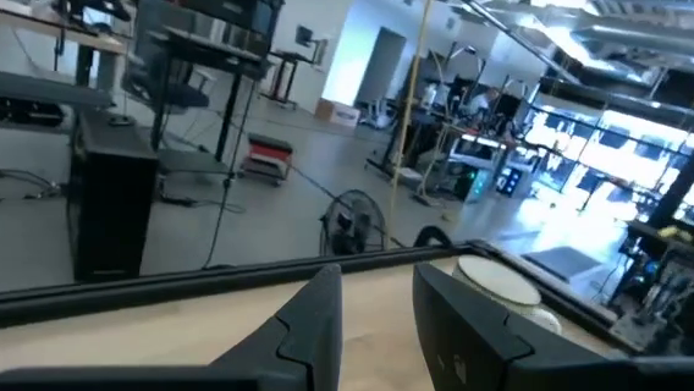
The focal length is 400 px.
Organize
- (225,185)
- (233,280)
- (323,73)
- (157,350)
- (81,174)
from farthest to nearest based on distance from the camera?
(323,73) > (225,185) > (81,174) > (233,280) > (157,350)

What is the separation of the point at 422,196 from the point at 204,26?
9.478 ft

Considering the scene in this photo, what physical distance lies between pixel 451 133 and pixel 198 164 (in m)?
3.175

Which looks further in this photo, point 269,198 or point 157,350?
point 269,198

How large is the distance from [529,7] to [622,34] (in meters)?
1.077

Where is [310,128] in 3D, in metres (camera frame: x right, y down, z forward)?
(-0.511, -0.934, 5.600)

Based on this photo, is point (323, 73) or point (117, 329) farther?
point (323, 73)

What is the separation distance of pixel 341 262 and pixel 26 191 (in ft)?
7.348

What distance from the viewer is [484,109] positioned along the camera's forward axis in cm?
493.1

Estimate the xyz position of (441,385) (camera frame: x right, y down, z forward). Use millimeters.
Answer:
(20, 41, 84)

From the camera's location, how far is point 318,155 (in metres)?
4.933

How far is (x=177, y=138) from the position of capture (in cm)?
313.9

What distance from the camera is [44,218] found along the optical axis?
1.875 m

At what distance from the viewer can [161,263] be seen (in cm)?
188.4

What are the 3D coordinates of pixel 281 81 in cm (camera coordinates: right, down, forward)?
(-98.0, -170.3, 593.6)

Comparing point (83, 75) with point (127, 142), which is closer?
point (127, 142)

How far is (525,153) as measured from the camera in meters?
5.202

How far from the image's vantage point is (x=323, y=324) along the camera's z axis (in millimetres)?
70

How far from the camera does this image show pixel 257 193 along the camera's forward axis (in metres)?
3.156

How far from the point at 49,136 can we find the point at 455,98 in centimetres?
405.7

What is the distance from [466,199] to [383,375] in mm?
4777

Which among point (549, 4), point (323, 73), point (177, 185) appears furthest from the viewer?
point (323, 73)

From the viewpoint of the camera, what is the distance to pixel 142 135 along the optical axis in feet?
5.708
